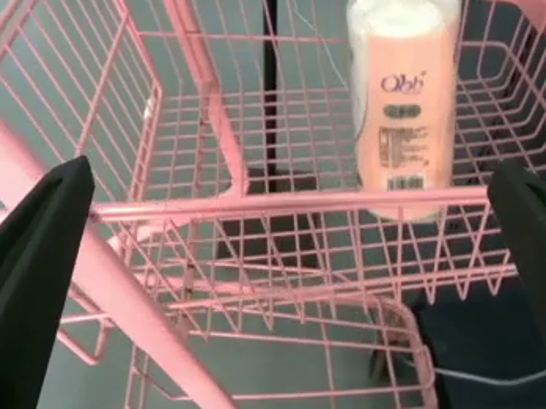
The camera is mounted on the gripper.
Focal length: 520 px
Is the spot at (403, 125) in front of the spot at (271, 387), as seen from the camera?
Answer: yes
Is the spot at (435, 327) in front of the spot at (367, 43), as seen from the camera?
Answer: no
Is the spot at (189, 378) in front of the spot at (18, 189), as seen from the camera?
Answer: no
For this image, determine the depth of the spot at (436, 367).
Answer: around 84.9 cm
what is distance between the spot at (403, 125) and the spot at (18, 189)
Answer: around 26.2 cm
